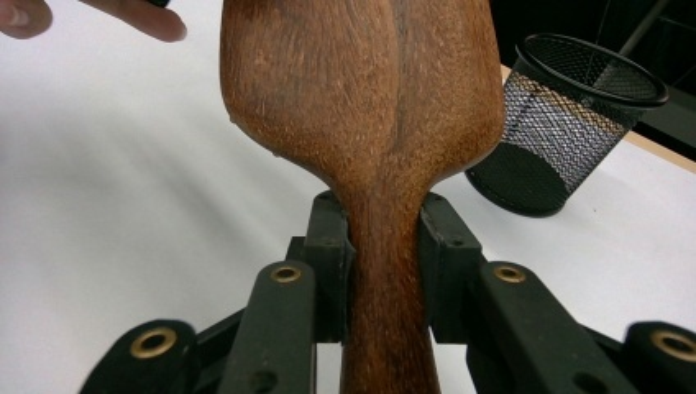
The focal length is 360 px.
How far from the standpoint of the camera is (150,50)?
324 millimetres

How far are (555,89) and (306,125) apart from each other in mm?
179

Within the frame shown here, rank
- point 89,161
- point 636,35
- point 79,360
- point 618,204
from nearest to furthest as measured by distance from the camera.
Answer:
point 79,360 < point 89,161 < point 618,204 < point 636,35

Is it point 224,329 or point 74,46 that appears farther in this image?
point 74,46

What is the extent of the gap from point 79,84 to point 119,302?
19.8cm

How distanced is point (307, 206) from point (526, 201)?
0.501 feet

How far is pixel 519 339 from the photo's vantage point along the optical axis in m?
0.05

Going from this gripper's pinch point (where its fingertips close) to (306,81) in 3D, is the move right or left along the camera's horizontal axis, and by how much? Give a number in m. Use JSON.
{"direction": "left", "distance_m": 0.018}

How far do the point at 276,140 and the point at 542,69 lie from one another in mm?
181

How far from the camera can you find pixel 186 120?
26.3cm

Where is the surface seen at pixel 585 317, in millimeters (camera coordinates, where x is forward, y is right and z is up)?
(204, 137, -70)

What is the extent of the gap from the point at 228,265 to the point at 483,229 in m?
0.16

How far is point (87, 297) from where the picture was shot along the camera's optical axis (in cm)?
16.2

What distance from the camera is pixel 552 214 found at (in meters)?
0.26

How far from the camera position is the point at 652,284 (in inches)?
9.11

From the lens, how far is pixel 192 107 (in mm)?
275

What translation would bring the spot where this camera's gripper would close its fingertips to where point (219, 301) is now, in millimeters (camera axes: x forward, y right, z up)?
(60, -71, -44)

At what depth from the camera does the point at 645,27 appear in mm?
1198

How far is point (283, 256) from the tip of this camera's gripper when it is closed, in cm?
9.9

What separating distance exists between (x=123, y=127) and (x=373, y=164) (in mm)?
234

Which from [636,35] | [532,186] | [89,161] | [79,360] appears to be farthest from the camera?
[636,35]

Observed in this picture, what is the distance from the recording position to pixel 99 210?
19.6 centimetres

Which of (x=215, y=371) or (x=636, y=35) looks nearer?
(x=215, y=371)

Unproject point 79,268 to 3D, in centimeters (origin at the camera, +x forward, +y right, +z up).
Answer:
(17.1, -12.9, -3.5)

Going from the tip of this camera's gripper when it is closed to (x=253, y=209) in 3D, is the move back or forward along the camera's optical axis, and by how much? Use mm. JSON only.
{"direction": "forward", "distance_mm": 104}

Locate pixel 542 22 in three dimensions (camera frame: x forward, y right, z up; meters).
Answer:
(1.536, 0.847, 0.756)

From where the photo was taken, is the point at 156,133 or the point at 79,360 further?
the point at 156,133
